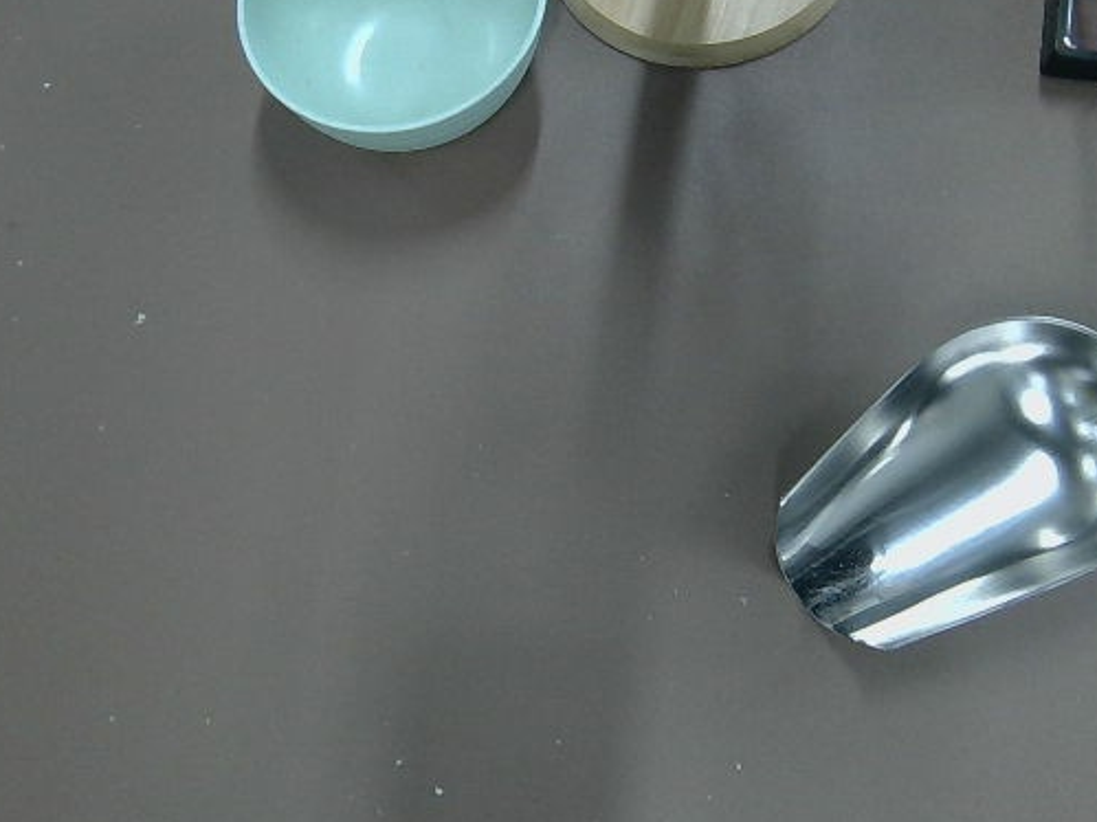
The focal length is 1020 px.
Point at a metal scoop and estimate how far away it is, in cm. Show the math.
Location: (1012, 462)
Edges: (971, 333), (1069, 578)
Size in the image = √((1069 - 971)² + (578 - 333)²) = 264 px
True size ≈ 9.6 cm
Depth = focal length × true size / size in the image = 1020 × 9.6 / 264 = 37.1 cm
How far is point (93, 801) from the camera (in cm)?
41.4
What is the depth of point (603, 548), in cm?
42.0
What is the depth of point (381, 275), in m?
0.461
